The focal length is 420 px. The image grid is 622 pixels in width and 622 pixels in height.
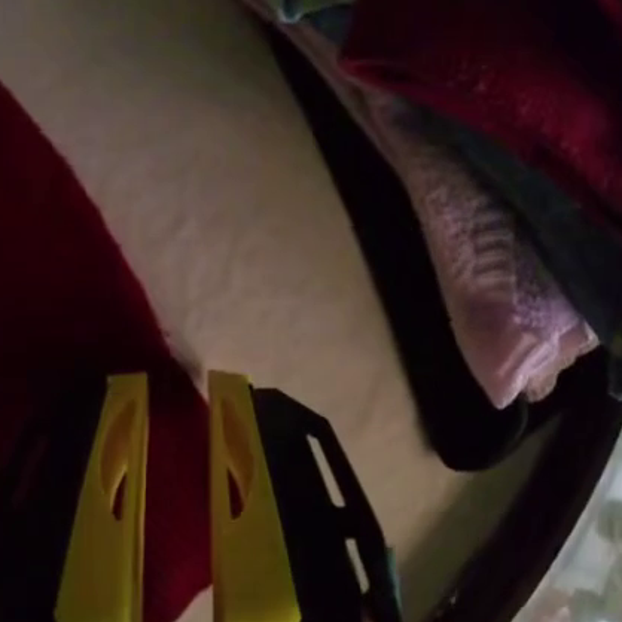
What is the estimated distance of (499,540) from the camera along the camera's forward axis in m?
0.261

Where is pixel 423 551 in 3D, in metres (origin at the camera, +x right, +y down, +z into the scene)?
(0.081, 0.147, 0.245)

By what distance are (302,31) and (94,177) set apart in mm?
132

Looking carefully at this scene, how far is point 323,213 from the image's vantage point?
0.758ft

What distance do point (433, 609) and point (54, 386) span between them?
11.12 inches

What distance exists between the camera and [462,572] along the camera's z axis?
10.23 inches

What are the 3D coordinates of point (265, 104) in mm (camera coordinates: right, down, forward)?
(-19, -115, 225)

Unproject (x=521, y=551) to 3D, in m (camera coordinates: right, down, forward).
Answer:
(0.149, 0.144, 0.239)

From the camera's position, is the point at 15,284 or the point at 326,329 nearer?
the point at 15,284

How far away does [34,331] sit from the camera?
15.3cm

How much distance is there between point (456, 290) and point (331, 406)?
0.297 feet

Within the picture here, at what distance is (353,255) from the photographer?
23.6 cm

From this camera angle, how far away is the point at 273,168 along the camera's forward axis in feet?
0.729

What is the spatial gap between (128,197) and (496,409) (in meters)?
0.228

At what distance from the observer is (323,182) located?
23.3 centimetres

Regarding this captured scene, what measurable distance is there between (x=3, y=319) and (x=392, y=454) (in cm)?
21.6

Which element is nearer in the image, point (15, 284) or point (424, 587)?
point (15, 284)

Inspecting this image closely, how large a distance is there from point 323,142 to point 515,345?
0.147 metres

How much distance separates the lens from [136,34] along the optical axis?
0.657 feet

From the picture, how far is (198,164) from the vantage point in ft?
0.674

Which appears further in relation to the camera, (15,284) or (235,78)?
(235,78)
